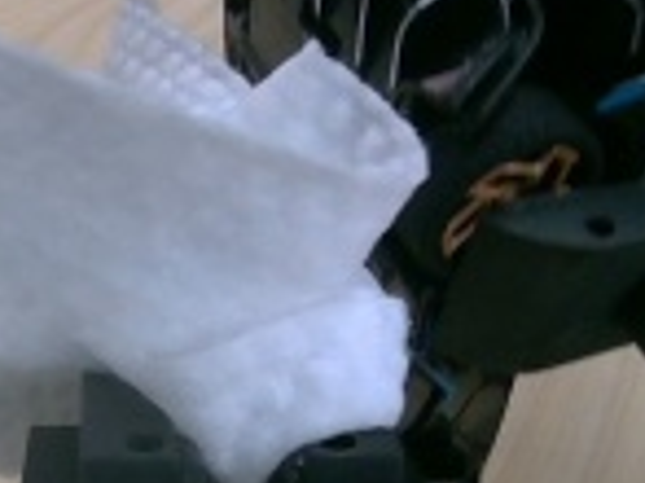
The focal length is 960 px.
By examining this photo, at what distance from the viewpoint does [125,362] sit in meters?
0.091

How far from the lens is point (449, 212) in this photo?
0.394 ft

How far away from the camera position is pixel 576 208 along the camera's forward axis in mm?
105

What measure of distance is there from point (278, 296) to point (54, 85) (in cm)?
2.9

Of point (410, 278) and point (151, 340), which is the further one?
point (410, 278)

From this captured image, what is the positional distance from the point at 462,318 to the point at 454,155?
19 millimetres

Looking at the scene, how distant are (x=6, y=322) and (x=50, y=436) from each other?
1.4cm

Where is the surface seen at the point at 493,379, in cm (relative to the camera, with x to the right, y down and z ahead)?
(2.3, 1.9, 13.8)

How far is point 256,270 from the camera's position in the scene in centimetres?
9.1

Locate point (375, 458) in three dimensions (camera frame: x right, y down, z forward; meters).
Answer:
(0.004, 0.018, 0.079)

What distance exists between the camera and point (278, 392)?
8.5 cm

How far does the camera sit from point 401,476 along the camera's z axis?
8.0 cm

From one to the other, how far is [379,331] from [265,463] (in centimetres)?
1.8

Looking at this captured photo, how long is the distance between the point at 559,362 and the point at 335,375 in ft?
0.146

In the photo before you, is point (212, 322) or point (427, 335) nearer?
point (212, 322)

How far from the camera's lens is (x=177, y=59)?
10.4cm

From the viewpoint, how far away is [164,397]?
88 mm

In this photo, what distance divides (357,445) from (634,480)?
0.333 metres

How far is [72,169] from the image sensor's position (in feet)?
0.286

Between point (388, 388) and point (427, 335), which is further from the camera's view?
point (427, 335)

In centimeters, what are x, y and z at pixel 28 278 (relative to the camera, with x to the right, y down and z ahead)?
(-2.9, 0.4, 9.1)
